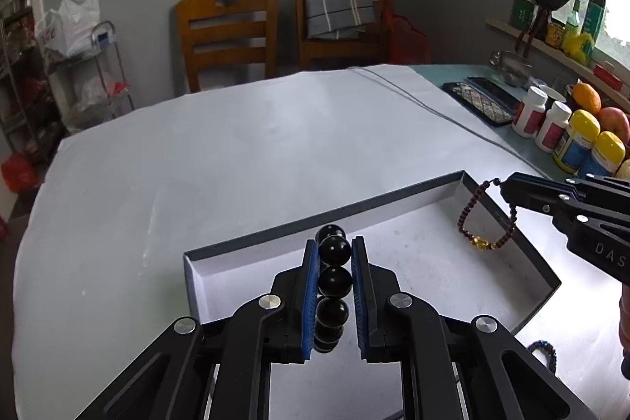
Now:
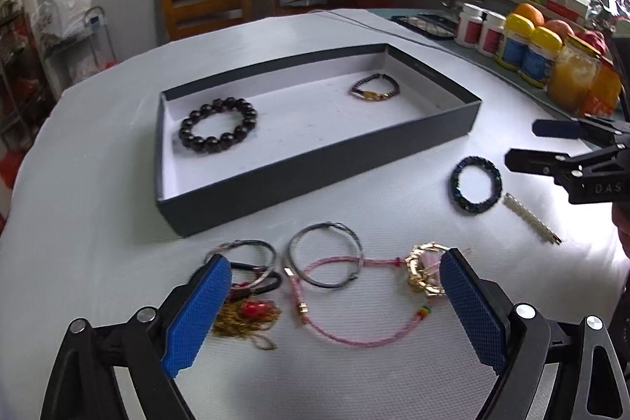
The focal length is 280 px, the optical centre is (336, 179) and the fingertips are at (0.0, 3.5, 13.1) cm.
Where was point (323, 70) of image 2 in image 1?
[389, 211]
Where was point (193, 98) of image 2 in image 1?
[226, 259]
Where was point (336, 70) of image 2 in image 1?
[402, 208]
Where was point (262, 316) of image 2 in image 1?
out of view
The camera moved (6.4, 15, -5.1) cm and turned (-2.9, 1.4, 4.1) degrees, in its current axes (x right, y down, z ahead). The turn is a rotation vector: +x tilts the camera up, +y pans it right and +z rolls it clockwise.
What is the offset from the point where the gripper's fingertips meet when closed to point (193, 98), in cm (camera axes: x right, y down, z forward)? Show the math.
Same point in image 1: (226, 259)
Lens distortion: too large to triangulate
Depth by eye ≈ 26.8 cm
Right of the camera ≈ -15.6 cm
Down from the camera ≈ -8.9 cm
Offset = (right, down, depth) − fingertips = (-15.6, -8.9, 26.8) − (0.0, 3.5, 13.1) = (-15.6, -12.4, 13.7) cm
Would the fingertips close on that exact spot? no
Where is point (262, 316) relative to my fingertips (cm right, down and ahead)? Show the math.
Same point in image 1: out of view, so can't triangulate
Depth by eye ≈ 13.6 cm
Right of the camera ≈ -4.0 cm
Down from the camera ≈ 7.5 cm
Offset = (right, down, depth) − fingertips = (-4.0, 7.5, 13.6) − (0.0, 3.5, 13.1) = (-4.0, 4.0, 0.5) cm
Would the fingertips close on that exact spot? no
